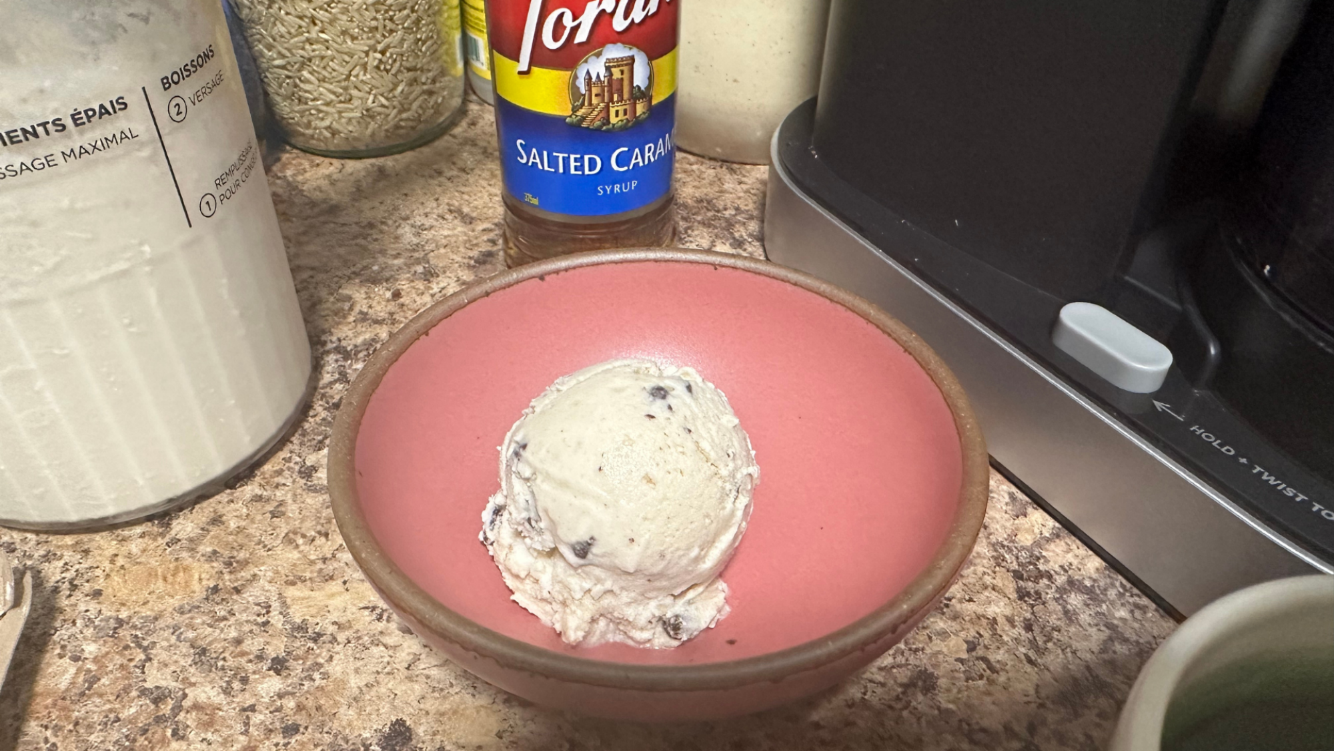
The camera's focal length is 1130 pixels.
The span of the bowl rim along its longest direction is thirteen centimetres.
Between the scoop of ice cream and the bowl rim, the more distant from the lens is the scoop of ice cream.
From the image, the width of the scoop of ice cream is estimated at six centimetres.
